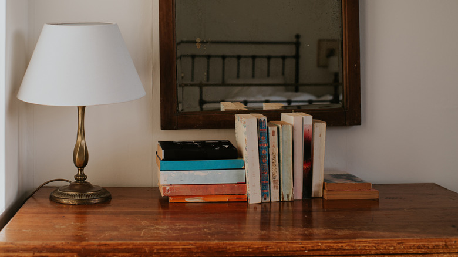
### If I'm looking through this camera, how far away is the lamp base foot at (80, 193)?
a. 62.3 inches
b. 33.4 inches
a

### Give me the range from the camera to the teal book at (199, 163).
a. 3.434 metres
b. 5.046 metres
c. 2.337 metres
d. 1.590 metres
d

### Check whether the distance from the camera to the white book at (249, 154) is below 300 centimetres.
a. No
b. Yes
b

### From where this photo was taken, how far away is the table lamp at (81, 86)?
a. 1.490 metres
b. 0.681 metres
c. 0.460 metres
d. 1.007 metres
a

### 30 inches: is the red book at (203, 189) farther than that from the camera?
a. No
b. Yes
b

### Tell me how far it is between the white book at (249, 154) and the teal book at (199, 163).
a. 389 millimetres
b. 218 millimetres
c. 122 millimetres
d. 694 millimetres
c

